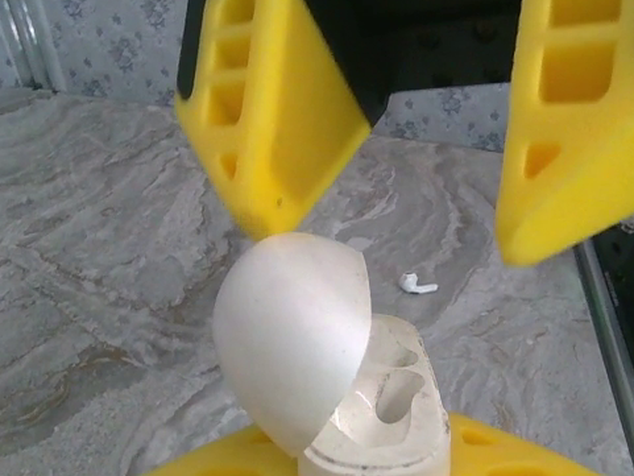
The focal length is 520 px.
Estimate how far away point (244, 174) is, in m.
0.106
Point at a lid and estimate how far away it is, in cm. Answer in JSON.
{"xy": [293, 303], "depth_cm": 6.2}
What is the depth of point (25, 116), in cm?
61.6
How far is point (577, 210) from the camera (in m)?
0.085
